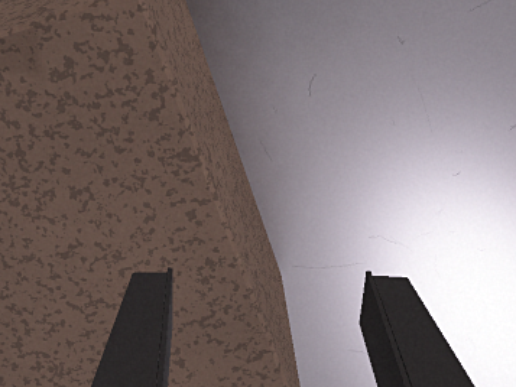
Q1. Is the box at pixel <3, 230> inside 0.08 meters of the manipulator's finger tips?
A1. yes

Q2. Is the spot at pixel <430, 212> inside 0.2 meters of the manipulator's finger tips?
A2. yes

